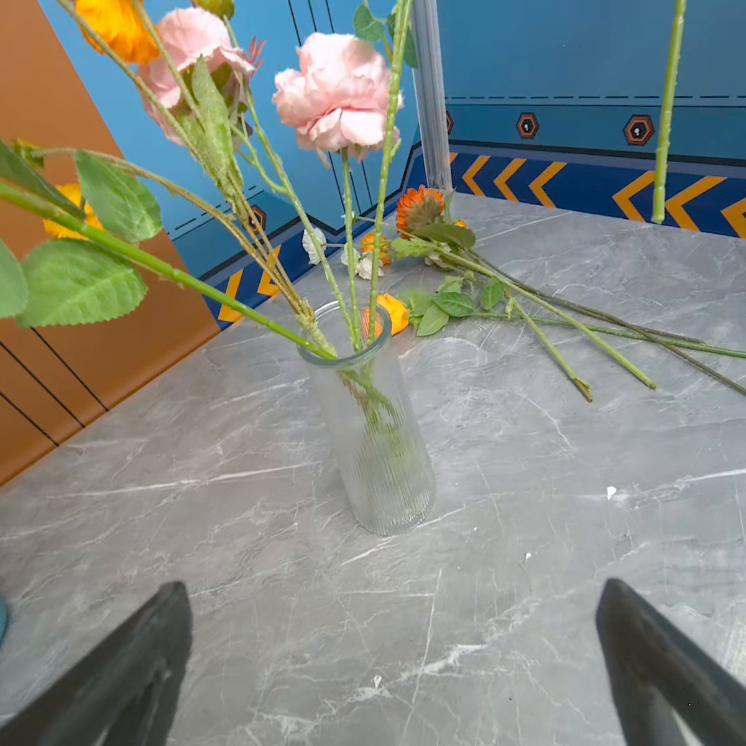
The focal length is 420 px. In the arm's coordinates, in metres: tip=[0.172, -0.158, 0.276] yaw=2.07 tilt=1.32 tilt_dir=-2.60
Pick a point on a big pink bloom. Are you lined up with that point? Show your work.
Big pink bloom: pixel (333, 97)
Spot straight below the gripper: below the picture
Offset right in the picture ≈ -0.023 m
Offset up in the picture ≈ 0.240 m
Picture right, in the arm's axes = (cos(yaw), sin(yaw)) = (cos(2.07), sin(2.07)) = (-0.479, 0.878)
Picture up, in the arm's axes = (-sin(yaw), cos(yaw)) = (-0.878, -0.479)
Move = offset right × picture right + offset up × picture up = -0.023 × (-0.479, 0.878) + 0.240 × (-0.878, -0.479) = (-0.200, -0.135) m
Goal = tip + move = (0.172, -0.158) + (-0.200, -0.135) = (-0.028, -0.293) m
Length of the move = √((-0.200)² + (-0.135)²) = 0.241 m
Lined up (within 0.02 m)? 0.241 ≥ 0.02, so no
